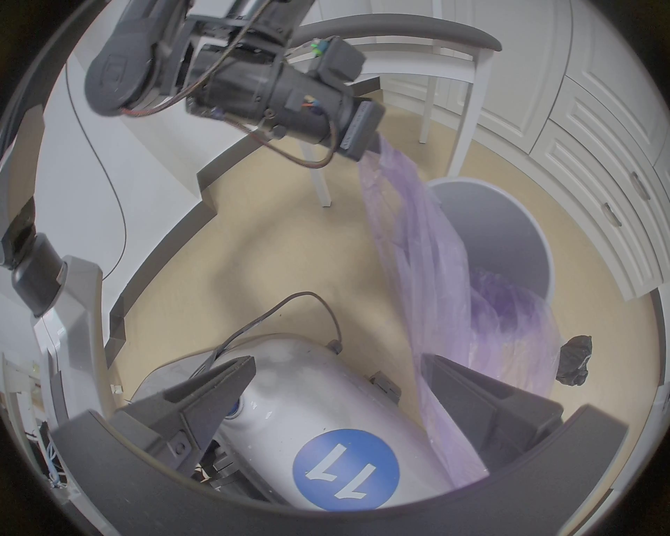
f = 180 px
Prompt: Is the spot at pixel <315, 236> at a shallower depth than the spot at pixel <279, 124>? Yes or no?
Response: no

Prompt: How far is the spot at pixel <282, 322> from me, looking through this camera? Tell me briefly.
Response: Looks like 43.6 cm.

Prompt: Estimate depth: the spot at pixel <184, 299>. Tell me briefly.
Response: Estimated at 53.2 cm.

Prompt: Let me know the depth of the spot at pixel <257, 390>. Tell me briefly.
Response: I'd say 14.3 cm.

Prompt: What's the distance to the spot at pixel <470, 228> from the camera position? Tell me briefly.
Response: 27.0 cm from the camera.

